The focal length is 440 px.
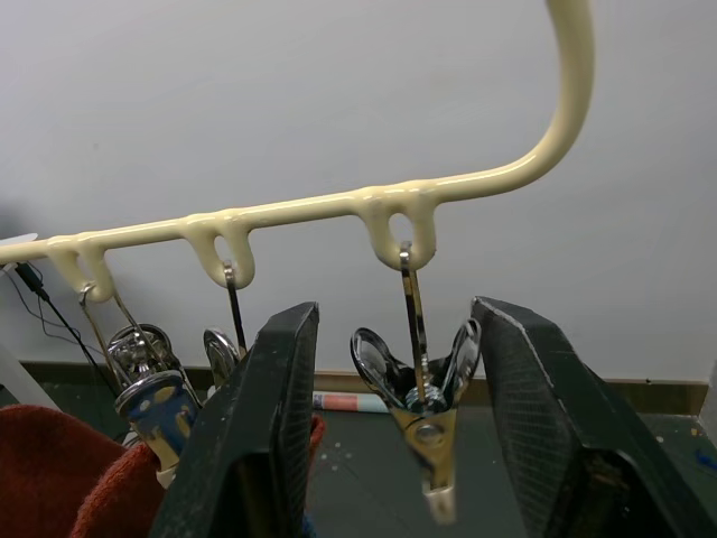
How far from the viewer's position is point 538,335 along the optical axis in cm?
7.6

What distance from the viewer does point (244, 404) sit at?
0.07m

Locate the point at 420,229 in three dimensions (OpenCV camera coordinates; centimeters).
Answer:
(1.6, -0.9, 11.5)

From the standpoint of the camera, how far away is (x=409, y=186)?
0.11 meters

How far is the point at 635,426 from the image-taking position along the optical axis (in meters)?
0.06

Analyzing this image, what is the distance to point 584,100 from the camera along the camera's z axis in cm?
8.9

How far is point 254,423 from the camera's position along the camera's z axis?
0.205 feet

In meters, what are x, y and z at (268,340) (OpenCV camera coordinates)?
(-0.016, 0.013, 0.079)

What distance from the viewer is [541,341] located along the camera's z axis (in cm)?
7.5

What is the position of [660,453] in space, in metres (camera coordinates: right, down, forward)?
(0.041, 0.026, 0.059)

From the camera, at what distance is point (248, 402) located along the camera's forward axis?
66 millimetres

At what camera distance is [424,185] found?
0.370 ft
